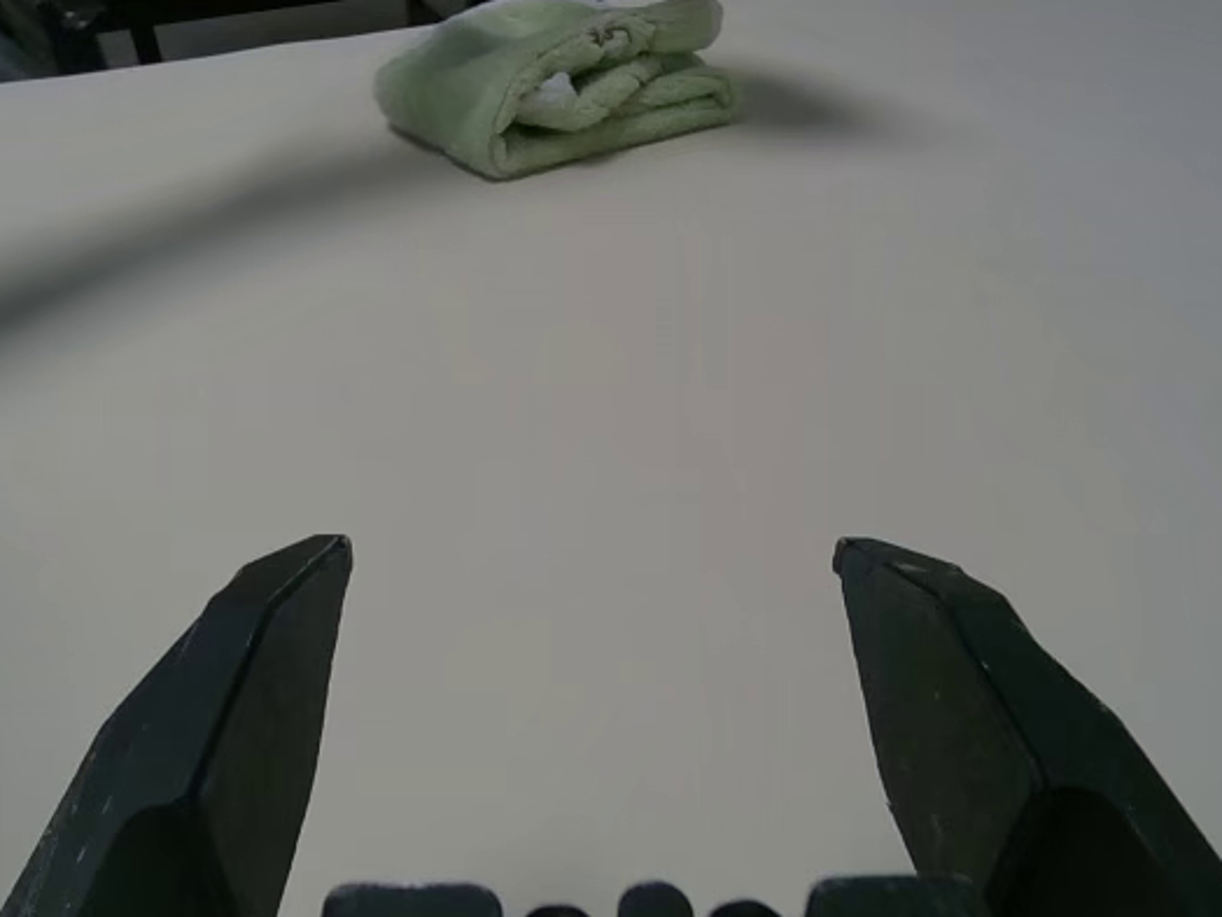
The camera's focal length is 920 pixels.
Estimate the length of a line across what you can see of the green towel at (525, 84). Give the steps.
Physical size ~ 18.3 cm
Endpoints: (389, 119), (714, 36)
Size in pixels = sqrt((714 - 389)**2 + (119 - 36)**2) = 335 px
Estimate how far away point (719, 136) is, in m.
0.490
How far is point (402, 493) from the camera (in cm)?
27.1
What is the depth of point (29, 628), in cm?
23.4
